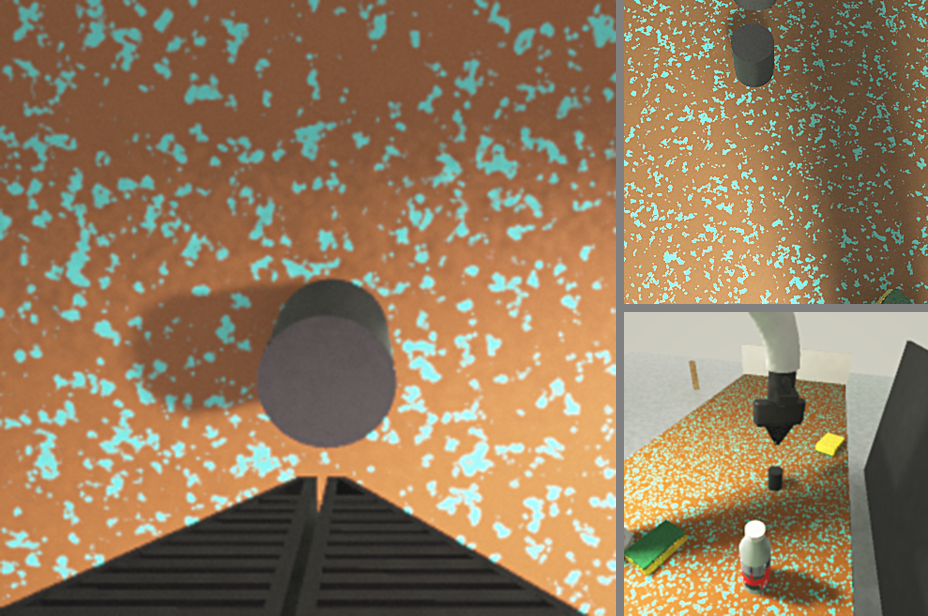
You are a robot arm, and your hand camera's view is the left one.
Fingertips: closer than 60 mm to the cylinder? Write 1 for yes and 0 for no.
0

